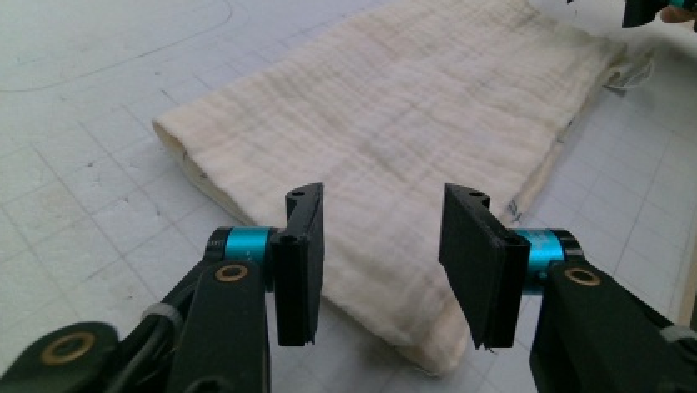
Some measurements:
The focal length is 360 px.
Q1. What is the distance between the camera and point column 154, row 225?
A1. 13.5 centimeters

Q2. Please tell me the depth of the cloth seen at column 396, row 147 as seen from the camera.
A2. 18.2 centimeters

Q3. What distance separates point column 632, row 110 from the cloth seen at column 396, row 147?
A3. 18.1 centimeters

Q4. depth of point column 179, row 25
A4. 21.6 centimeters

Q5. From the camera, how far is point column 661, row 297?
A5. 15.3 centimeters

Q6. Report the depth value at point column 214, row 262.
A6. 7.7 centimeters

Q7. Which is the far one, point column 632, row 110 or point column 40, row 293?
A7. Point column 632, row 110

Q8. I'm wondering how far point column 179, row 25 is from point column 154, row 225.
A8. 14.3 centimeters

